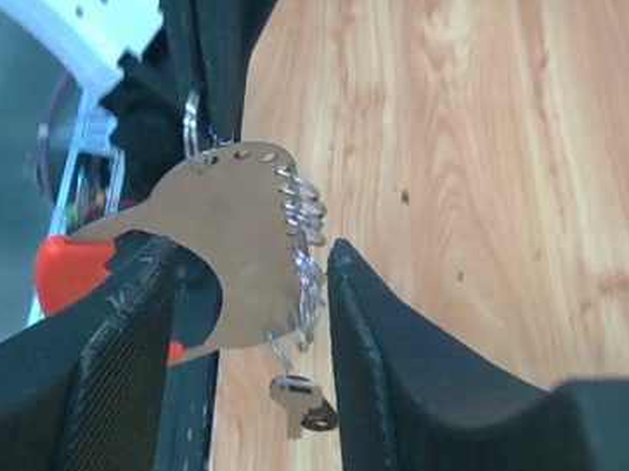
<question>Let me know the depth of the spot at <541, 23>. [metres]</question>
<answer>0.670 m</answer>
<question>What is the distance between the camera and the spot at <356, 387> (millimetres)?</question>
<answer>102 mm</answer>
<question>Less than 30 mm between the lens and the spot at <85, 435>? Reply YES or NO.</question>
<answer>NO</answer>
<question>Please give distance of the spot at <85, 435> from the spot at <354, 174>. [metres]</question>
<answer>0.510 m</answer>
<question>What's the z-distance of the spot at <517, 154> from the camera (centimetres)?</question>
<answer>60.1 cm</answer>
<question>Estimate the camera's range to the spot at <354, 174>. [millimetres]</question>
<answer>585 mm</answer>
